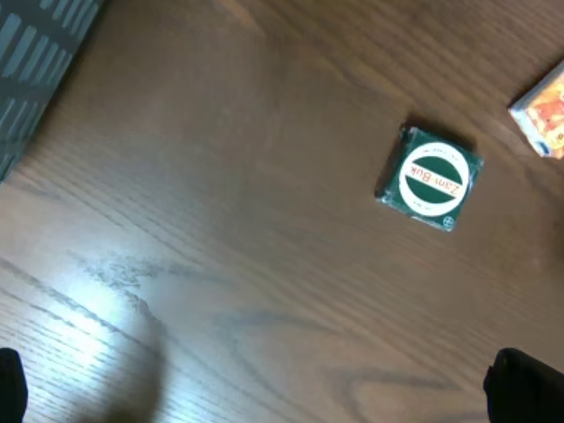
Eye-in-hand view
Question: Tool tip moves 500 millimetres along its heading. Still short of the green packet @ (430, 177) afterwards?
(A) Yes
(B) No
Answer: (B) No

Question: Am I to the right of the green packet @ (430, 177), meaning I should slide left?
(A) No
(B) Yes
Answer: (A) No

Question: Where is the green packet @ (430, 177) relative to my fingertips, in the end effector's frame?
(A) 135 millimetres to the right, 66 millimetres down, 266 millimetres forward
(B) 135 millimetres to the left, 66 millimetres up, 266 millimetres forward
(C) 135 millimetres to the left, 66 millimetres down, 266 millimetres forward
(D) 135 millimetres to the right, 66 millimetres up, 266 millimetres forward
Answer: (A) 135 millimetres to the right, 66 millimetres down, 266 millimetres forward

